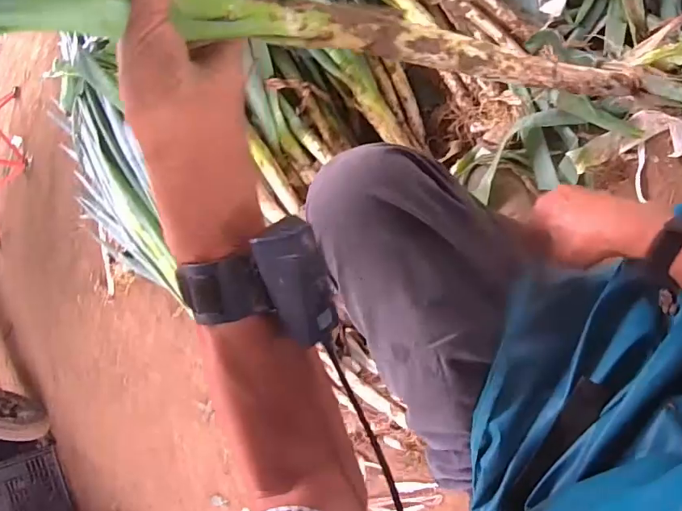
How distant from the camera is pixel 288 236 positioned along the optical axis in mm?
259

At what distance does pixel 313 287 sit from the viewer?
275 millimetres

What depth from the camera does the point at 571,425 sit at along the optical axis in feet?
1.22

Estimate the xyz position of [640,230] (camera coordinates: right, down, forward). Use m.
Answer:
(0.233, -0.017, 0.339)

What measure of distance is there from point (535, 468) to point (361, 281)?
0.719ft

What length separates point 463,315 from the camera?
15.36 inches

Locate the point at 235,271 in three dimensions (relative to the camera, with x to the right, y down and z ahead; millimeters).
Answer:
(-62, 10, 285)

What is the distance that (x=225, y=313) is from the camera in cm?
28.2

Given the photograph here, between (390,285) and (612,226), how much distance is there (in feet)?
0.62

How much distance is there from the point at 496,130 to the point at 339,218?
451 millimetres

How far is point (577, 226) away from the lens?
38.4 centimetres

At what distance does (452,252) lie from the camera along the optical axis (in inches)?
15.72

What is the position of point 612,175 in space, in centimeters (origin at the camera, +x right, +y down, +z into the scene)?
(42.1, -12.6, 68.9)

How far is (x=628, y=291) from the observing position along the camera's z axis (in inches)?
15.80

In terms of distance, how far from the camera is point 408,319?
1.298ft
